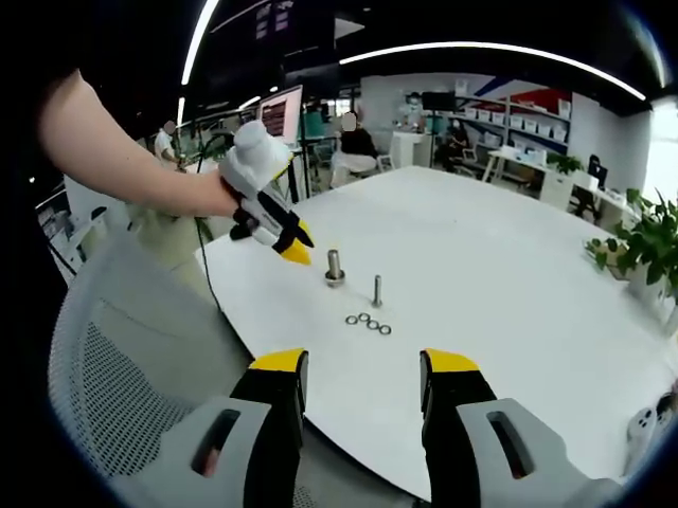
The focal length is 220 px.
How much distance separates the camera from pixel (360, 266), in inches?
Roughly 17.2 in from the viewpoint.

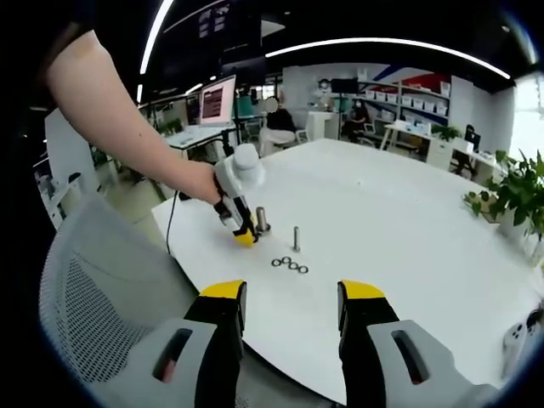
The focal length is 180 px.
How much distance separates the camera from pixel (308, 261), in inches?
Roughly 12.9 in from the viewpoint.

